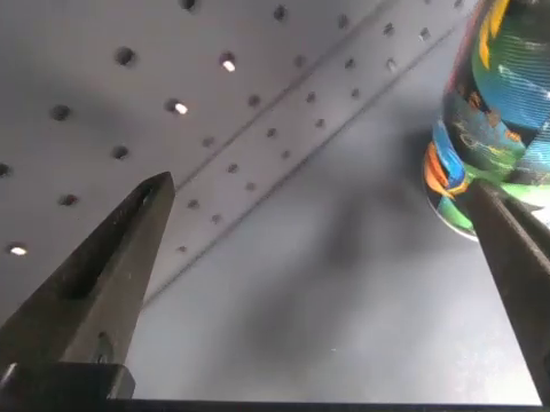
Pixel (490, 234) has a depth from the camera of 10.6 centimetres.
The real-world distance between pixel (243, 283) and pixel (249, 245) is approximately 2.0 centimetres.
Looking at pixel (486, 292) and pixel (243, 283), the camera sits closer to pixel (486, 292).
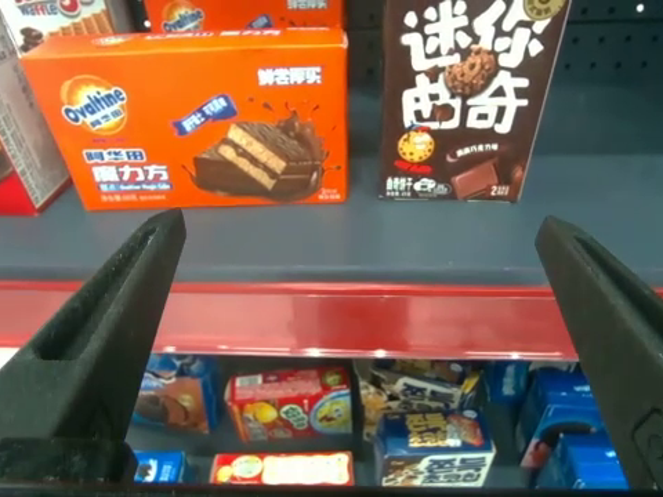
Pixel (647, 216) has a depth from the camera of 31.0 centimetres.
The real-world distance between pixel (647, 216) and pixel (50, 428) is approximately 35.9 centimetres.
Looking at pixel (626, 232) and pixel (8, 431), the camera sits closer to pixel (8, 431).
